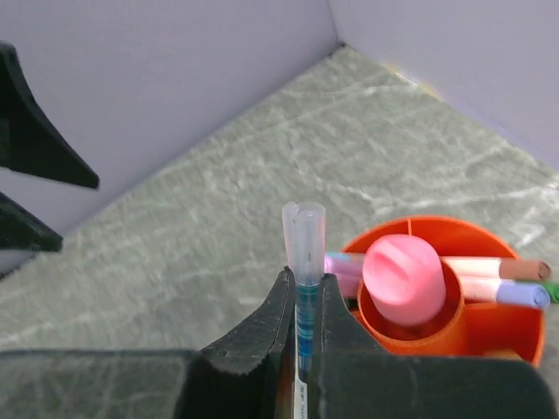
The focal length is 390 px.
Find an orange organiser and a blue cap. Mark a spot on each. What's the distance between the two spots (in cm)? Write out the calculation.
Orange organiser: pixel (463, 315), depth ~ 23.0 cm
Blue cap: pixel (528, 295), depth ~ 20.8 cm
Gap in the image plane ~ 3.2 cm
Depth gap = 23.0 - 20.8 = 2.2 cm
Distance = sqrt(gap in the image plane**2 + depth gap**2) = sqrt(3.2**2 + 2.2**2) = 3.9 cm
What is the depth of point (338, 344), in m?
0.081
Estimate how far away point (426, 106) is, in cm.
49.1
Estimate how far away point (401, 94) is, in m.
0.521
